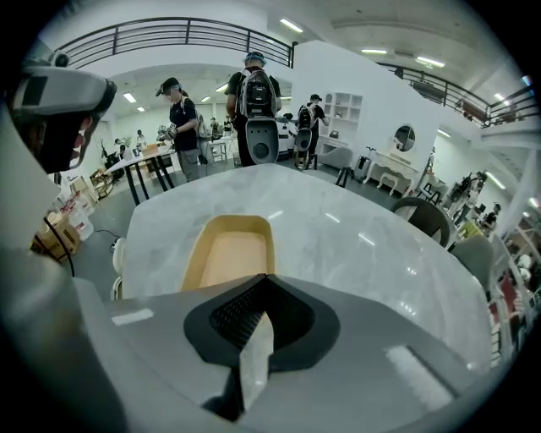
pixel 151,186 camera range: 191.8 centimeters
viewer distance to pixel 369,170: 220.7 centimeters
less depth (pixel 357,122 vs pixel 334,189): Pixel 334,189
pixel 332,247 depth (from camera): 23.5 centimeters
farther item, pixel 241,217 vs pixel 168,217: Pixel 168,217
